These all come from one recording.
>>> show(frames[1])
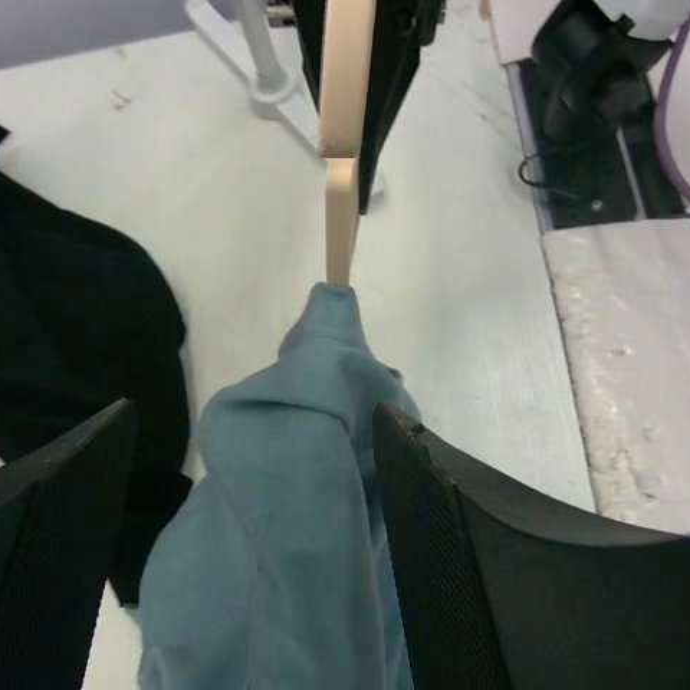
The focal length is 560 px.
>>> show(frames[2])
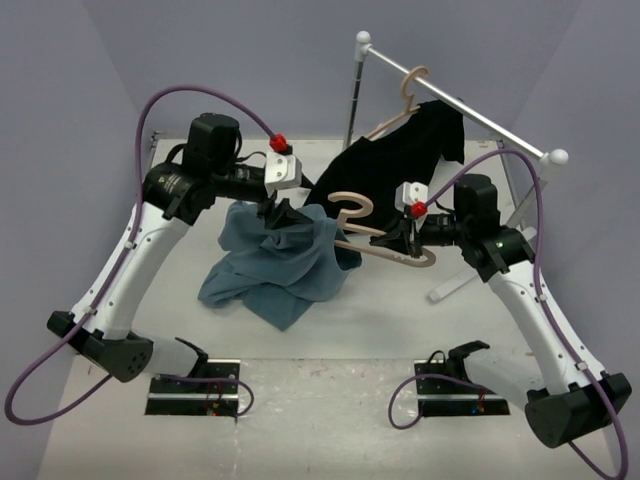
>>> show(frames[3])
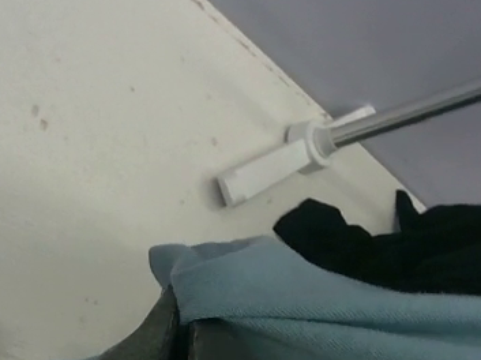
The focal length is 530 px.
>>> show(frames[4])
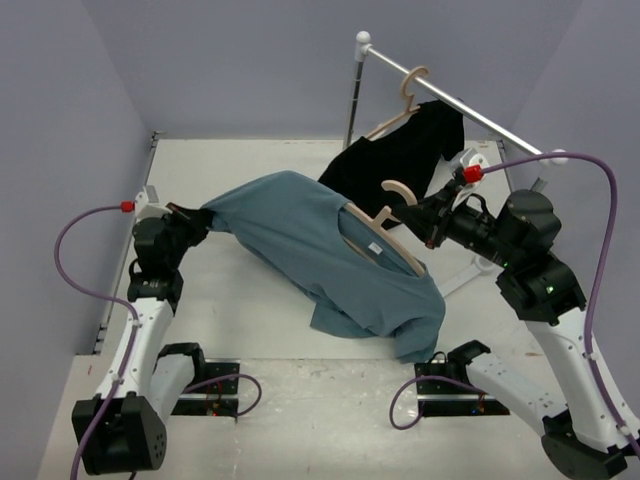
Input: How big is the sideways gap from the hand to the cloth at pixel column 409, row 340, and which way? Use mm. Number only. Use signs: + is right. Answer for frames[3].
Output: 58
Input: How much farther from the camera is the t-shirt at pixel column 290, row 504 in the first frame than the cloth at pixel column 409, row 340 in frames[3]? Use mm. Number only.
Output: 20
